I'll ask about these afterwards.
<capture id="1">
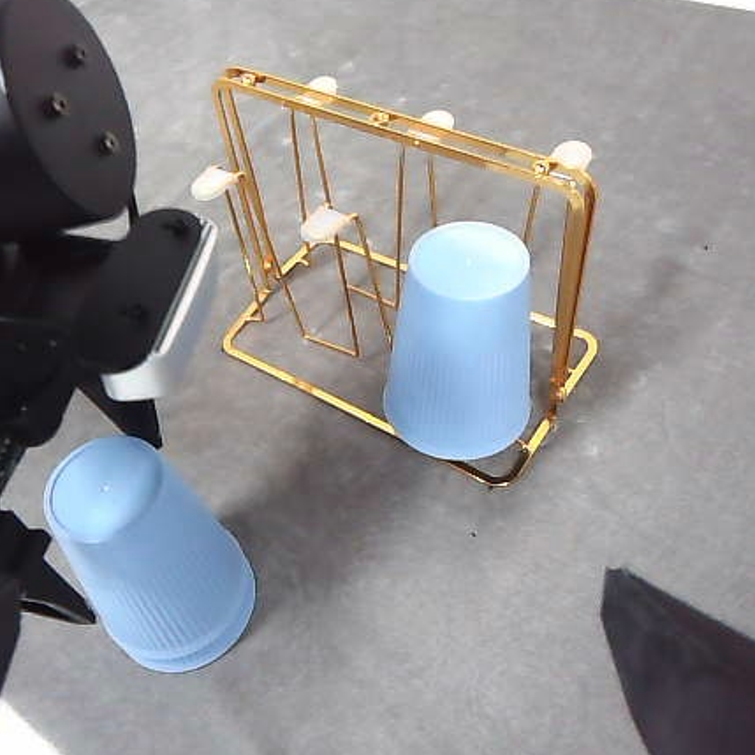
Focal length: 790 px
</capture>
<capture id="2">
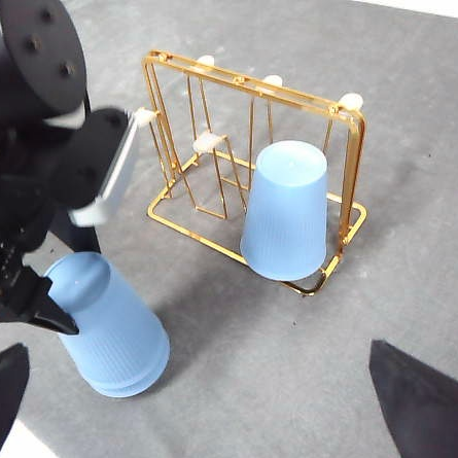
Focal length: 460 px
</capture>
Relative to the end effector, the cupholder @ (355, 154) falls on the right.
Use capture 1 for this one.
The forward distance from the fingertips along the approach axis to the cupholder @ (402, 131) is 31.6 cm.
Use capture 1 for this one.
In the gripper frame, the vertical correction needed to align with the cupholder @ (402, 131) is 5.7 cm up.
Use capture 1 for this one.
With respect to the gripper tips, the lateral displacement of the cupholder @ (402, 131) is 4.6 cm to the right.
